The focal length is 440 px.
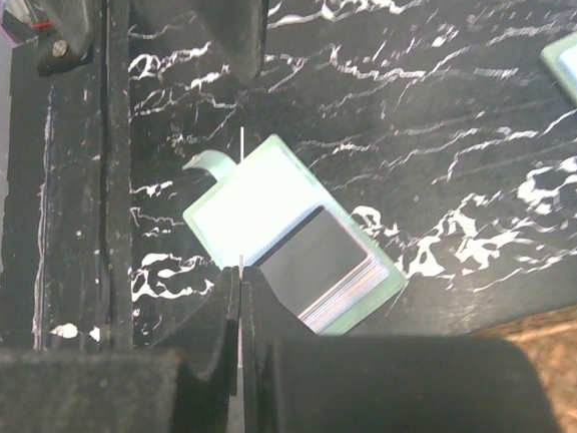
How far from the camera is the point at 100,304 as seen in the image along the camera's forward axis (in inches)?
14.84

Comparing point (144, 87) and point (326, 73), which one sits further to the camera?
point (144, 87)

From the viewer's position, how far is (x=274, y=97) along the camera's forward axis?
1.231ft

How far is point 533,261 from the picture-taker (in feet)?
0.97

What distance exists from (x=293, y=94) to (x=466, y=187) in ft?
0.51

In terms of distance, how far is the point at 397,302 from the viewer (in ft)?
1.02

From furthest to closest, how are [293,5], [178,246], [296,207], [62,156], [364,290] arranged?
1. [62,156]
2. [293,5]
3. [178,246]
4. [296,207]
5. [364,290]

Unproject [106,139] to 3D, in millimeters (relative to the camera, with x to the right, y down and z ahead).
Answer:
(-182, -76, 418)

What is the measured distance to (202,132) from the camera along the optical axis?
386 mm

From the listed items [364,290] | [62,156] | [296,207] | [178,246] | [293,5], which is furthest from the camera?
[62,156]

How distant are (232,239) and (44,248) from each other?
0.20 meters

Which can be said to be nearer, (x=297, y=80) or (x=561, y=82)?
(x=561, y=82)

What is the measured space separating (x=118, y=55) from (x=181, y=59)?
0.257ft

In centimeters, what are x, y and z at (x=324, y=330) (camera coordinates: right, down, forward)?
(2.4, 7.9, 30.4)

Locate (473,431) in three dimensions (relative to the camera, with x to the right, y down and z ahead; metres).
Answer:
(0.012, 0.015, 0.030)

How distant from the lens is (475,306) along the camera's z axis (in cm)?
29.8

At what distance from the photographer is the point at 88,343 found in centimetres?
37.0

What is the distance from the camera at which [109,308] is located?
0.37 metres

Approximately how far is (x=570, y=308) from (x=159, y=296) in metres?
0.29

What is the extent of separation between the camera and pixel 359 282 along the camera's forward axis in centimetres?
29.9

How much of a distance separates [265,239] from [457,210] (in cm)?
13.8

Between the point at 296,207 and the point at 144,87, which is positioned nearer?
the point at 296,207

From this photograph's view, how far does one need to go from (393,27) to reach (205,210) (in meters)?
0.21
